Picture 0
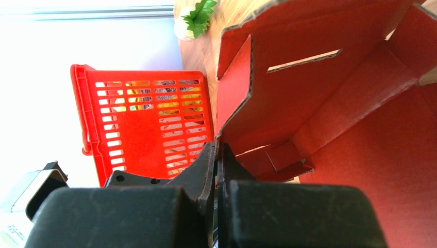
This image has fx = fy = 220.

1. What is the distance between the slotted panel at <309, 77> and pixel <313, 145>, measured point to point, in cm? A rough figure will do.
I'd say 9 centimeters.
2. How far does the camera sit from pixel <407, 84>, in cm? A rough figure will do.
Approximately 12 centimeters.
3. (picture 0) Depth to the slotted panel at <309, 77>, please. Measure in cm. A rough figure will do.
I'd estimate 13 centimeters.
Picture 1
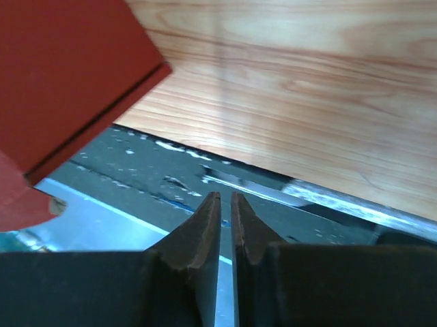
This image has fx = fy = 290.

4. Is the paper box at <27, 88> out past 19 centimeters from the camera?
No.
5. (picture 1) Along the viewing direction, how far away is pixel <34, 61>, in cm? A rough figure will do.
Roughly 10 centimeters from the viewpoint.
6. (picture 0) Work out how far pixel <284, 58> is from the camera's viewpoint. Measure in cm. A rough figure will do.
I'd estimate 10 centimeters.
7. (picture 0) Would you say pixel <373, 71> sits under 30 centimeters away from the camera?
Yes.
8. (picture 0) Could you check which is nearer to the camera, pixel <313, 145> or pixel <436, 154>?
Pixel <436, 154> is closer.
